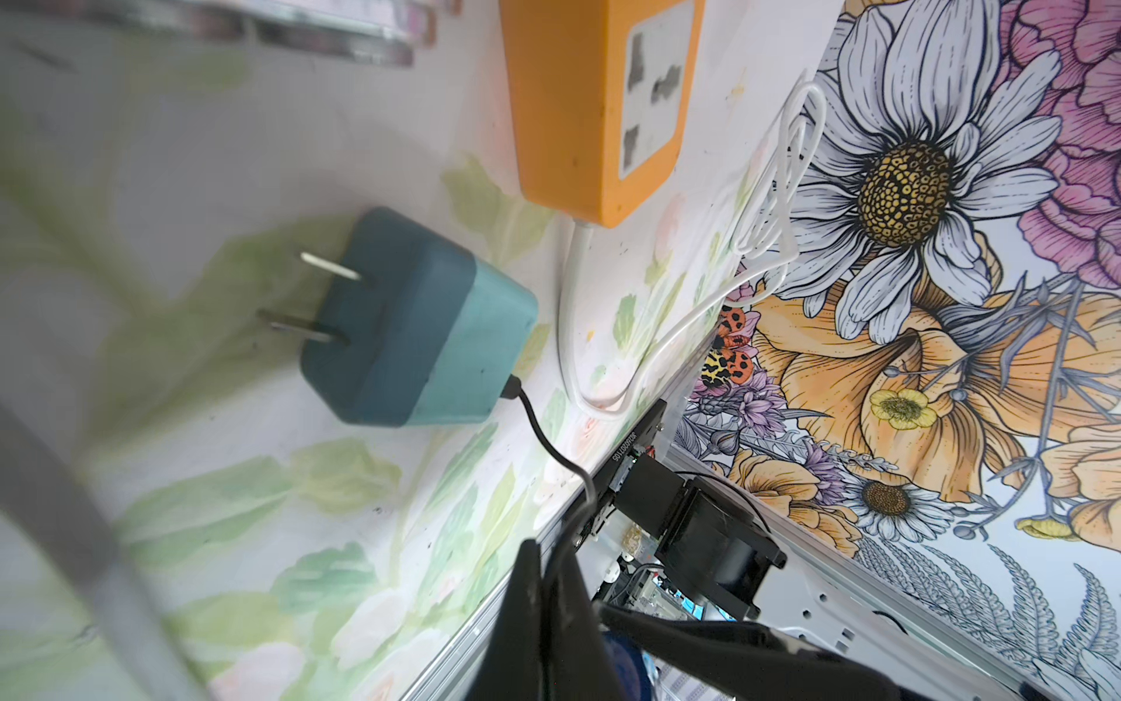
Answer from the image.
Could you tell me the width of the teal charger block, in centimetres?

4.9 cm.

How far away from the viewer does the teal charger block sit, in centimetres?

8.6 cm.

